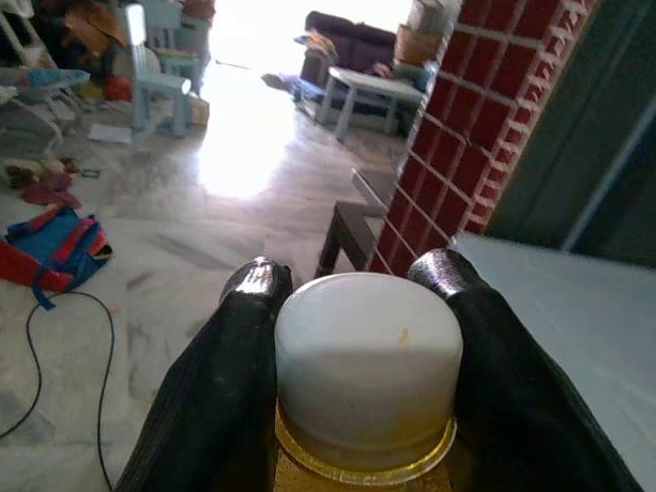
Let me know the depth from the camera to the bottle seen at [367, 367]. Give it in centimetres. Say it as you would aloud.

Six centimetres

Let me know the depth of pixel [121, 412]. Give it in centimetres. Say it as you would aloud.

Ninety centimetres

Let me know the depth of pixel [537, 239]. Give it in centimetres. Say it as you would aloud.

Forty-five centimetres

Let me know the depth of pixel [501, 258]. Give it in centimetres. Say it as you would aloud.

Thirty-eight centimetres

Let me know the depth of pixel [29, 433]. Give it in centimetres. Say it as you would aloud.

Eighty-three centimetres

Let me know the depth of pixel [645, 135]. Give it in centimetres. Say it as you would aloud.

Forty-one centimetres

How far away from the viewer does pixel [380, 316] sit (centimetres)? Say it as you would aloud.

Seven centimetres

